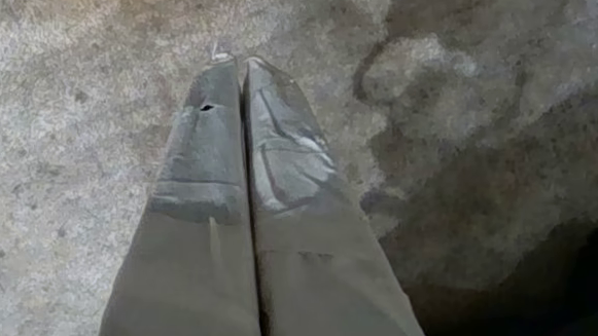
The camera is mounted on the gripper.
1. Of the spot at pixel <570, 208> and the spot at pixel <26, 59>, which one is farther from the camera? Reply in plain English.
The more distant is the spot at pixel <570, 208>.
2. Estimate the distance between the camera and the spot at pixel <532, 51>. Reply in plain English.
Roughly 51.4 cm.
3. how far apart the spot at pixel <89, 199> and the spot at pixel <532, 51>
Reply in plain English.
My estimate is 34.8 cm.
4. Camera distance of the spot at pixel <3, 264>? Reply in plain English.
50.7 cm from the camera.
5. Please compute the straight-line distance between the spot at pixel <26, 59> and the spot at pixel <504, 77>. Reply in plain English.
35.3 cm
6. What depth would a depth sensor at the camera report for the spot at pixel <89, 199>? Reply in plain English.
It's roughly 50.1 cm from the lens.
